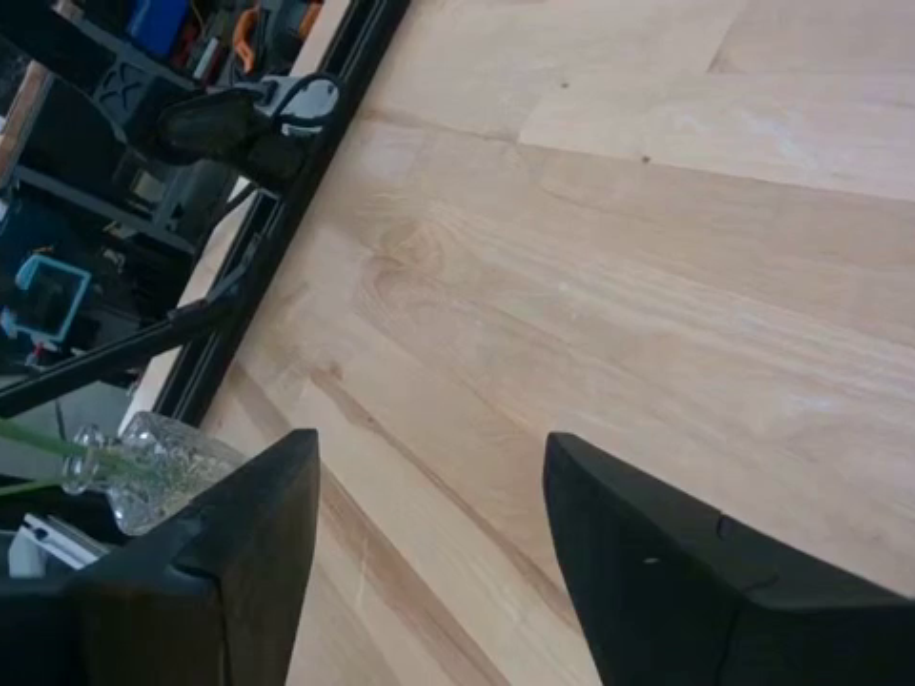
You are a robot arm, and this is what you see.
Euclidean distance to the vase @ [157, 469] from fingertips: 34.4 cm.
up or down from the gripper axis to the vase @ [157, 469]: Down.
